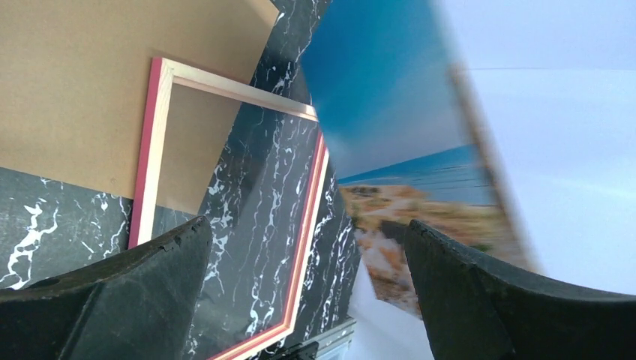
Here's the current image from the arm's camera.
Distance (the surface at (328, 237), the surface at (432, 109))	50.0 centimetres
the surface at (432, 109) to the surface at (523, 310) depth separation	18.7 centimetres
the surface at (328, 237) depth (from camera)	71.6 centimetres
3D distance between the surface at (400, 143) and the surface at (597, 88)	67.2 centimetres
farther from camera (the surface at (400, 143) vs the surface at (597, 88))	the surface at (597, 88)
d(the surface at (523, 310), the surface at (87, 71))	36.0 centimetres
